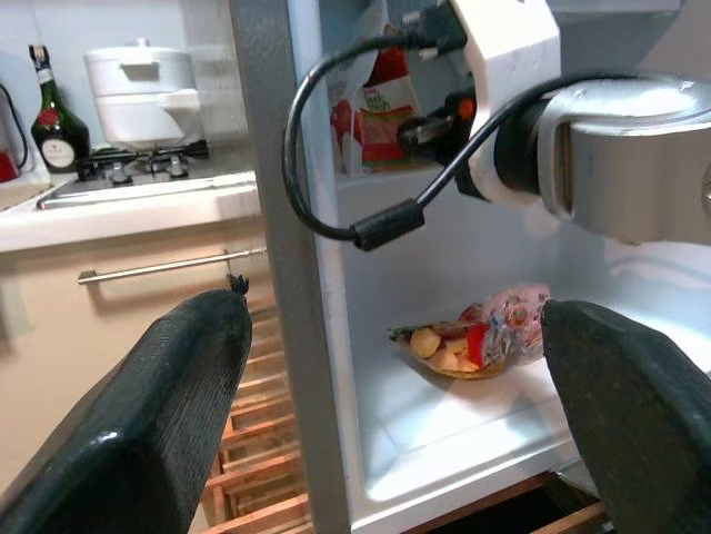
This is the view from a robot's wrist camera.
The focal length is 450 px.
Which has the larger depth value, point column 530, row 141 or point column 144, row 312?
point column 144, row 312
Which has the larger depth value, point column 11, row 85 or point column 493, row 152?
point column 11, row 85
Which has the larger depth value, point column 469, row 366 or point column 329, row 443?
point column 469, row 366
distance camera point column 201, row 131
84.8 centimeters
